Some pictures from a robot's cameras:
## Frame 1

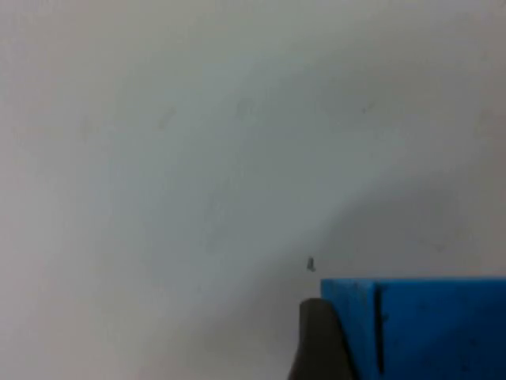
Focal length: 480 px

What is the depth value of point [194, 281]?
14.3 centimetres.
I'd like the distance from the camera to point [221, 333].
The camera is 14.0 centimetres from point [221, 333].
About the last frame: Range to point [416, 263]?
Around 14.6 centimetres.
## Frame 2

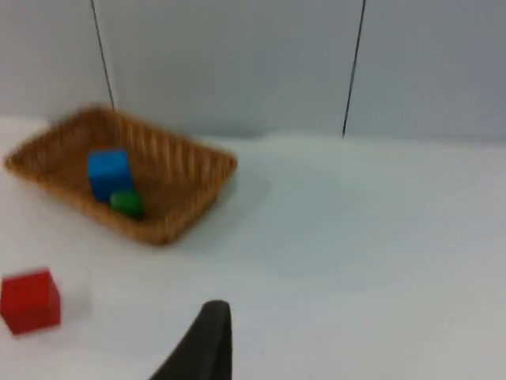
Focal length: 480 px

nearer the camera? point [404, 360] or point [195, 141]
Point [404, 360], by the look of it.
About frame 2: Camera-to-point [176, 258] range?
I'd say 59.7 centimetres.
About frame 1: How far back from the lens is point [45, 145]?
The depth is 15.0 centimetres.
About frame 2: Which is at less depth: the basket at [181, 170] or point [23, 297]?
The closer one is point [23, 297].
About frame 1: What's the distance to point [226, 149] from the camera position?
Looks like 15.1 centimetres.
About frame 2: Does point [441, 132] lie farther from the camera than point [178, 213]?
Yes
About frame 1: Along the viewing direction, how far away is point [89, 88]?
Point [89, 88] sits about 15.4 centimetres away.
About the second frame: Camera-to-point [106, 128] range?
78.2 centimetres from the camera.
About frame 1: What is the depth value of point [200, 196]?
Maybe 14.8 centimetres.
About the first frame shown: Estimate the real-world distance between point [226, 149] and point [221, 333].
roughly 5.5 centimetres
